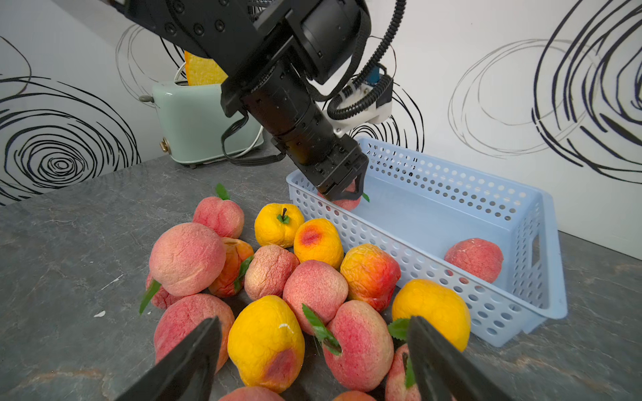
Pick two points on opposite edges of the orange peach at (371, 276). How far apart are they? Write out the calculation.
True size ≈ 6.1 cm
Edges: (342, 263), (394, 286)
Size in the image = √((394 - 342)² + (286 - 263)²) = 57 px
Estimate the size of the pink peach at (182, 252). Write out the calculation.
True size ≈ 6.5 cm
Edges: (163, 233), (211, 282)
Size in the image = √((211 - 163)² + (282 - 233)²) = 69 px
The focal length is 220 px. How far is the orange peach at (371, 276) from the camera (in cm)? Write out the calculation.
Distance from the camera = focal length × true size / size in the image = 220 × 6.1 / 57 = 23.5 cm
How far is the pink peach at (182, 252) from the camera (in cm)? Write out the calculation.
Distance from the camera = focal length × true size / size in the image = 220 × 6.5 / 69 = 20.7 cm
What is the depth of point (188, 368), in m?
0.071
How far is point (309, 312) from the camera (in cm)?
21.1
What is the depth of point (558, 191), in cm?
42.5
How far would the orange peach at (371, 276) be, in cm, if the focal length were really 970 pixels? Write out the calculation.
Distance from the camera = focal length × true size / size in the image = 970 × 6.1 / 57 = 103.8 cm
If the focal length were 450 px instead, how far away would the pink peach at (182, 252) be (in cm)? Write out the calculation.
Distance from the camera = focal length × true size / size in the image = 450 × 6.5 / 69 = 42.4 cm
